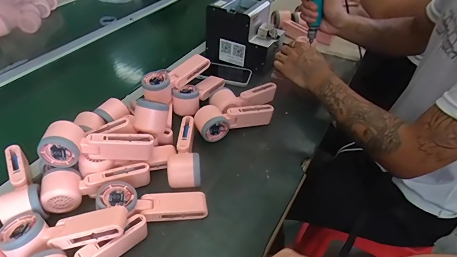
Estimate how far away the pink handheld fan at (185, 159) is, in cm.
56.4
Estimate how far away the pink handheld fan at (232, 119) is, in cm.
63.4
